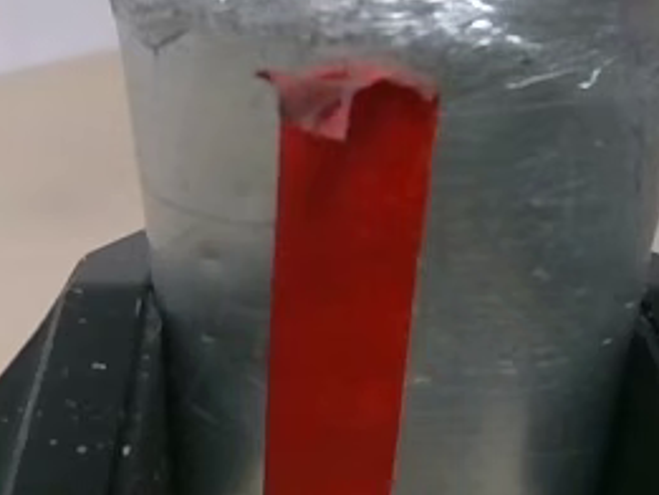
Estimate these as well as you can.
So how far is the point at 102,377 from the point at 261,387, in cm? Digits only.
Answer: 1.1
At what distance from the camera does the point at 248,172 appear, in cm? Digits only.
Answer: 6.5
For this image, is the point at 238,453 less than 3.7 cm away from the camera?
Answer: No.
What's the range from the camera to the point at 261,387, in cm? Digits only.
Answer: 7.2
